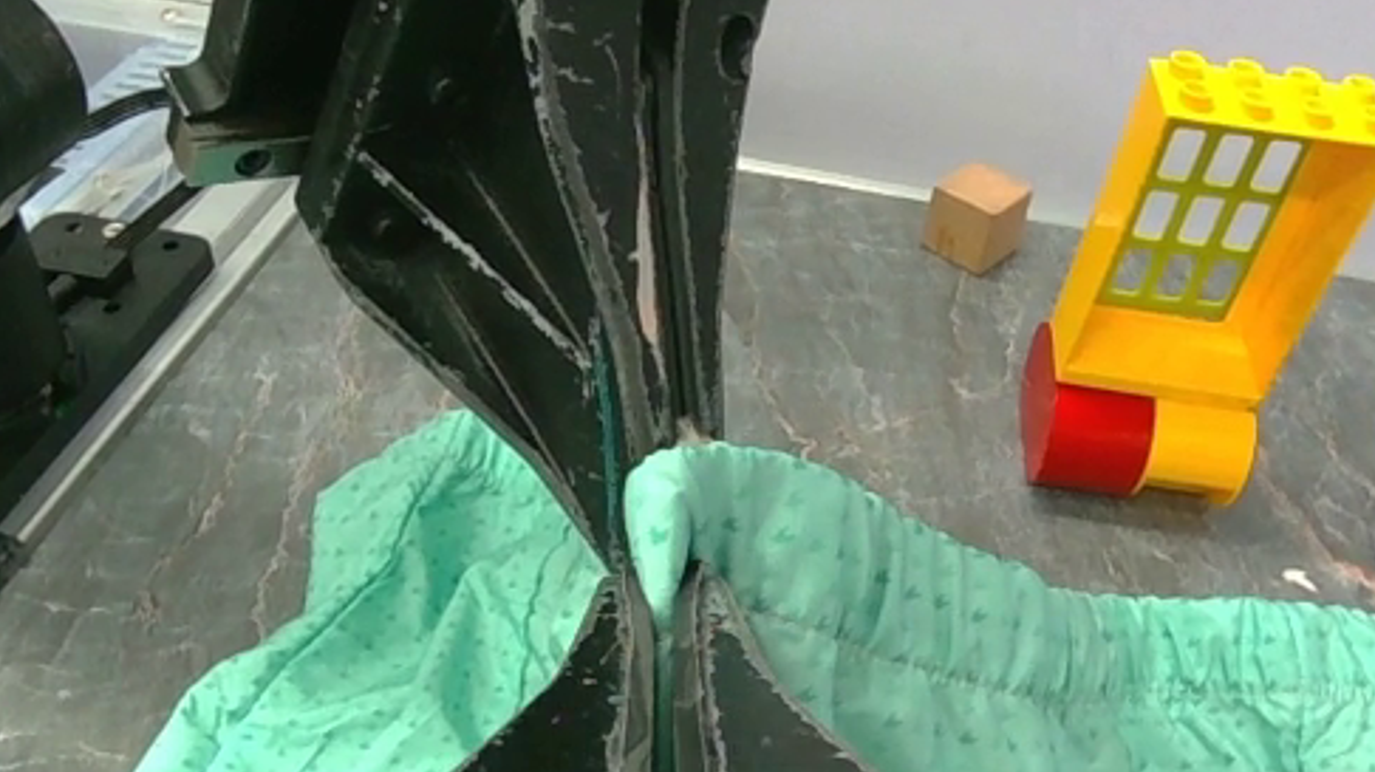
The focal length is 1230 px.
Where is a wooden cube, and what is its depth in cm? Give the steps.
Pixel: (977, 219)
Opposite edges: (964, 268), (990, 164)
Size in pixels = sqrt((990 - 964)^2 + (268 - 164)^2) = 107 px
Actual size ≈ 4.4 cm
Depth = focal length * actual size / size in pixels = 1230 * 4.4 / 107 = 50.6 cm
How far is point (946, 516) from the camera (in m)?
0.397
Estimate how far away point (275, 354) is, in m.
0.431
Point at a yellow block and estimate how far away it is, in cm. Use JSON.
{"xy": [1215, 233], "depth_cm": 36.2}
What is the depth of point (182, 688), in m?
0.332
